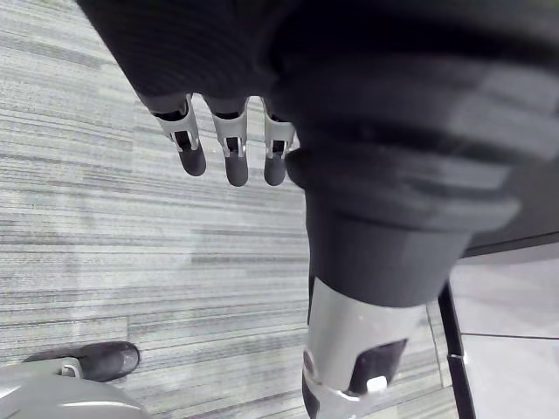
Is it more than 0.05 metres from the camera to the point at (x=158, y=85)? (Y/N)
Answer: Y
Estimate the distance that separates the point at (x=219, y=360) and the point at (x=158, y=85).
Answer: Approximately 0.635 metres
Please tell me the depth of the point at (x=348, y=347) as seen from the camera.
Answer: Approximately 0.063 metres
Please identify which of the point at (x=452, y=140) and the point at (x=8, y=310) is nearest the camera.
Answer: The point at (x=452, y=140)
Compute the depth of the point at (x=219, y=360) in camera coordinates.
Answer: Approximately 0.594 metres
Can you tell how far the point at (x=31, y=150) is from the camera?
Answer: Approximately 0.509 metres
